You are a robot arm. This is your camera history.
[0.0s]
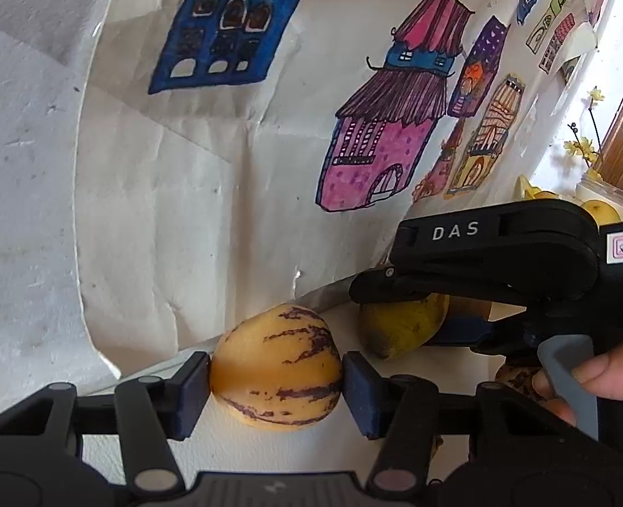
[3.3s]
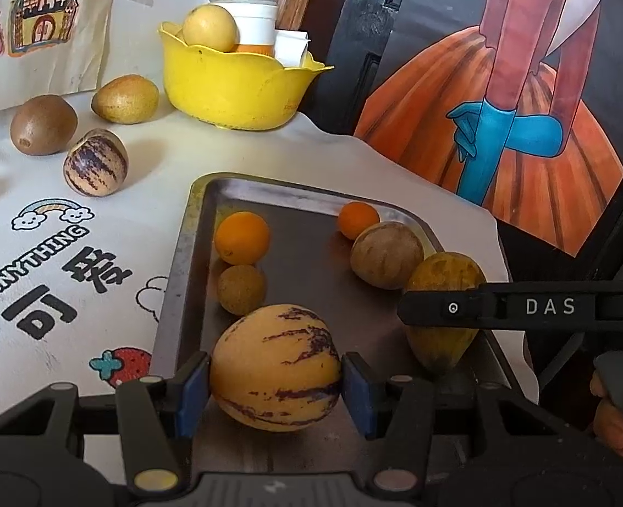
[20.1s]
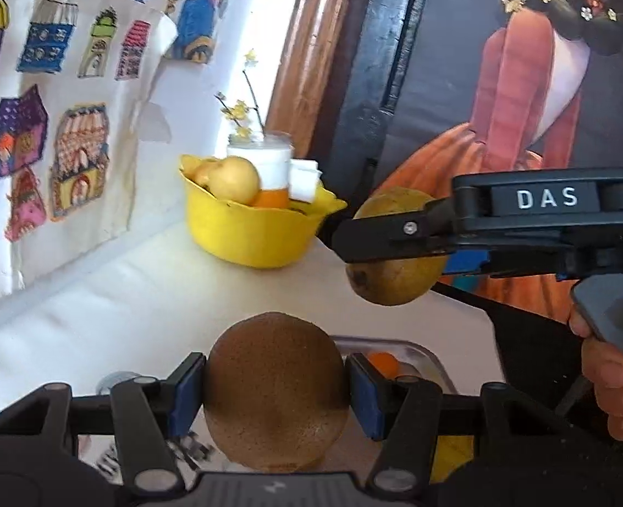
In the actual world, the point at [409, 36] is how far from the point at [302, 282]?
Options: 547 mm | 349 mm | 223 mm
547 mm
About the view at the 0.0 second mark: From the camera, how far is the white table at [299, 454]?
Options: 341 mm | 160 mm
160 mm
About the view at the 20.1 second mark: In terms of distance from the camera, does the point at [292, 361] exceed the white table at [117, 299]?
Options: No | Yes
No
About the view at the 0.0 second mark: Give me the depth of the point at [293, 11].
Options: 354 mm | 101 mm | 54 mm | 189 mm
101 mm
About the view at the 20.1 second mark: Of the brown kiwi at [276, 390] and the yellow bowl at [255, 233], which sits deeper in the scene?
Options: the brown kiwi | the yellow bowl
the yellow bowl
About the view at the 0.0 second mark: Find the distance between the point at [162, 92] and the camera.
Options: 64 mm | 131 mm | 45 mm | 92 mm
92 mm
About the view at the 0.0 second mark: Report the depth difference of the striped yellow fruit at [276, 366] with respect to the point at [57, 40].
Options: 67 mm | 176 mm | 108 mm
67 mm
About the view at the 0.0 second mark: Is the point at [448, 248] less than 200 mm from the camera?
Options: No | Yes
Yes
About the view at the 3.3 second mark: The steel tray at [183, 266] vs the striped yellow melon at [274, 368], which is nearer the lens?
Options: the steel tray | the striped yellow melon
the striped yellow melon
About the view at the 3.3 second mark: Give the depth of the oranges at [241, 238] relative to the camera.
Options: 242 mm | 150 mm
242 mm
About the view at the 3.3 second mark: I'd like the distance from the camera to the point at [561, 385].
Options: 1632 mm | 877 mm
877 mm
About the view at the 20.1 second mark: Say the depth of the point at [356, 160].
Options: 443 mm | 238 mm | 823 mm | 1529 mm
823 mm
